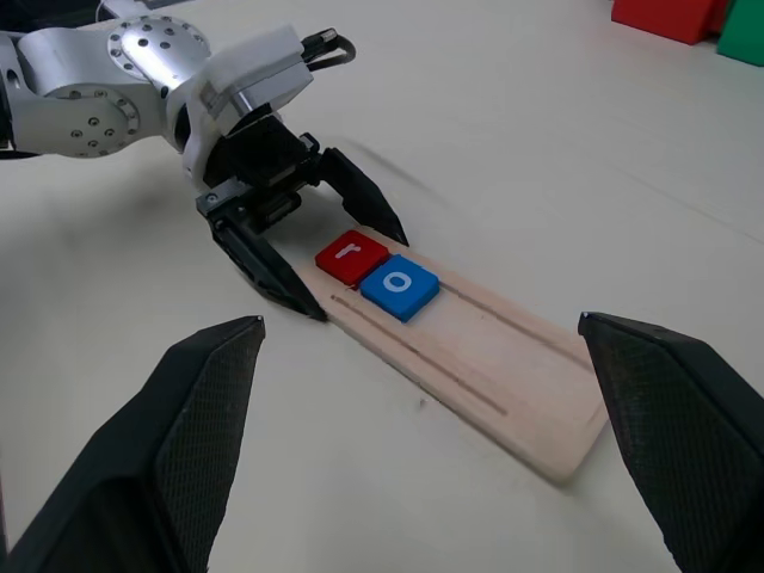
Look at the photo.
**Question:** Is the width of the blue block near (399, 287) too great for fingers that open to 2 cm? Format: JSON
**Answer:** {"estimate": true}

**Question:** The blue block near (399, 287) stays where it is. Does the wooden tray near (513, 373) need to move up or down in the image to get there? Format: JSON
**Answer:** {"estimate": "up"}

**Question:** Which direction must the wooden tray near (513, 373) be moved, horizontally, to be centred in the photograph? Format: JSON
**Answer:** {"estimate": "left"}

